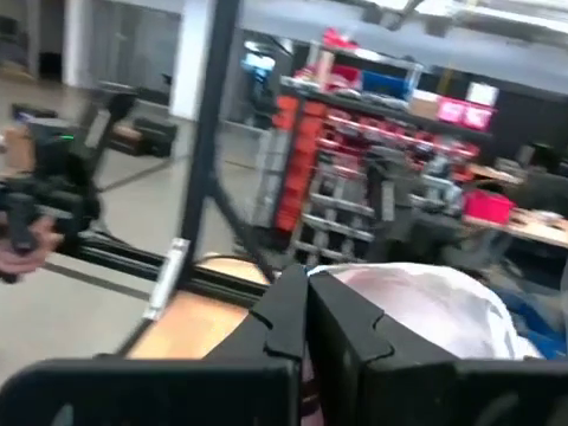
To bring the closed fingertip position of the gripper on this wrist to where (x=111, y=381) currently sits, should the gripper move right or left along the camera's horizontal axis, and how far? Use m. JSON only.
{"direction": "left", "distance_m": 0.020}

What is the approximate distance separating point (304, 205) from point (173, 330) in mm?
1878

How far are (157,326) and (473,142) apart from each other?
6.364ft

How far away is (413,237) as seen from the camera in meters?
0.54

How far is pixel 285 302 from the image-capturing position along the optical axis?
0.259 ft

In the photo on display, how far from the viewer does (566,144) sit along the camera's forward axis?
3767 millimetres

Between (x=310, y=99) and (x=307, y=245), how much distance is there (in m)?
0.92

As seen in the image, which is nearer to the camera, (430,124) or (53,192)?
(53,192)

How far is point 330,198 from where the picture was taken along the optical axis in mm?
2280

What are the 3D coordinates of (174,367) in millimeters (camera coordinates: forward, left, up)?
(34, 10, -14)

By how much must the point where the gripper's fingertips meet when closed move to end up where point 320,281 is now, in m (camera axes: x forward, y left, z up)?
(-0.019, -0.004, 0.003)

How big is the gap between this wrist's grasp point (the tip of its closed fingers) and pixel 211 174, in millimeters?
573

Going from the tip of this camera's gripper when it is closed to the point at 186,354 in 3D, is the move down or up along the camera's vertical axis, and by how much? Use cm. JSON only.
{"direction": "down", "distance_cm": 19.7}

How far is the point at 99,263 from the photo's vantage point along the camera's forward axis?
74.6cm

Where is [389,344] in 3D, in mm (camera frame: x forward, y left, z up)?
(62, -17, -21)

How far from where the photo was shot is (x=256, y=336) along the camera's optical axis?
6.4 centimetres

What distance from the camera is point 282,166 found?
2612 millimetres

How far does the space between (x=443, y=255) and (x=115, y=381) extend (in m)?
0.52

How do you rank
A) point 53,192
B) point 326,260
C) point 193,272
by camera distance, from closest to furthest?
point 53,192, point 193,272, point 326,260

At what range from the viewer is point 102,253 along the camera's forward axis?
0.76 m

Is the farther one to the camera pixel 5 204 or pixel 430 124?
pixel 430 124

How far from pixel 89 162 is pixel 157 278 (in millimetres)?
245

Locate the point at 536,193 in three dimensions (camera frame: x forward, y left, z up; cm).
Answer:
(255.1, -162.9, 12.6)

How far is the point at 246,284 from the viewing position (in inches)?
30.34

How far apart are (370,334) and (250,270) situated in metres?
0.77

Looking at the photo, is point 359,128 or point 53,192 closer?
point 53,192

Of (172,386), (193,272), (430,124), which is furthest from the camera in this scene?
(430,124)
